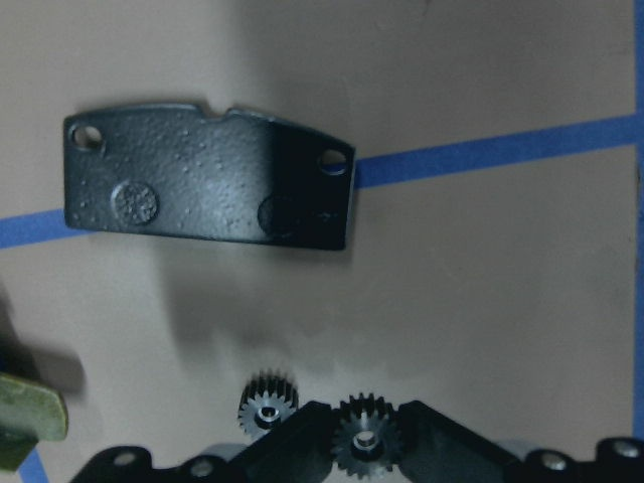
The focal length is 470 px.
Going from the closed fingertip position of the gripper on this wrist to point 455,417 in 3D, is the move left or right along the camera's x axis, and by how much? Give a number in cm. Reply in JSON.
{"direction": "right", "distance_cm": 3.9}

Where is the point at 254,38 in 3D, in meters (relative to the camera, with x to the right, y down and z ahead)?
(-0.022, -0.064, 0.146)

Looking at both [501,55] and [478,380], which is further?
[478,380]

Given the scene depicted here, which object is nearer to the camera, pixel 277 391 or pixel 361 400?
pixel 361 400

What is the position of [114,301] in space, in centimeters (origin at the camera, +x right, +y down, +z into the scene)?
(-7.4, 2.1, 16.5)

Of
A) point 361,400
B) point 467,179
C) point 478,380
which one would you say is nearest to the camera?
point 361,400

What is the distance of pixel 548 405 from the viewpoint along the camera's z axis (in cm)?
18.5

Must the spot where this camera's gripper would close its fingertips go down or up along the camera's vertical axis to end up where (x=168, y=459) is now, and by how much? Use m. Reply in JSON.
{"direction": "down", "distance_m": 0.027}

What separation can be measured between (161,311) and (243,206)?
5.1 cm

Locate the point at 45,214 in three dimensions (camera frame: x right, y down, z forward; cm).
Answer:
(-9.4, -1.0, 15.6)

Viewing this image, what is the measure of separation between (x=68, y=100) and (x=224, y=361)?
0.103 metres

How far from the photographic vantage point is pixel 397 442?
0.117m

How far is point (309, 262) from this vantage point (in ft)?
0.541

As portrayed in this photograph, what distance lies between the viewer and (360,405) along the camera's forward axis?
137 mm

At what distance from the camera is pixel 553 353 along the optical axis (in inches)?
7.05

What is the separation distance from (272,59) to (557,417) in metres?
0.173

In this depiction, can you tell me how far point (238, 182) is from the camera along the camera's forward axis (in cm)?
14.7

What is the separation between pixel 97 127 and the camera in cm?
14.0

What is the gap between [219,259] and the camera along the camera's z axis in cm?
16.3

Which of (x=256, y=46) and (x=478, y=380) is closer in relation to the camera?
(x=256, y=46)

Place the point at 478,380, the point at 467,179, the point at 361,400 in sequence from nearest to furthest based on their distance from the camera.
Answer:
the point at 361,400 < the point at 467,179 < the point at 478,380

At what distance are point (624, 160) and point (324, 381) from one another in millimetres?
133

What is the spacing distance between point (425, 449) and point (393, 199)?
0.260ft

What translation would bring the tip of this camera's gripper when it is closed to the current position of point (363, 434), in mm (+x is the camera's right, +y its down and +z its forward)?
(-1, -2, -24)

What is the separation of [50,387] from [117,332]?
27mm

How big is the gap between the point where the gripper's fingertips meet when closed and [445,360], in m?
0.040

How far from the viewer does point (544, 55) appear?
5.96 inches
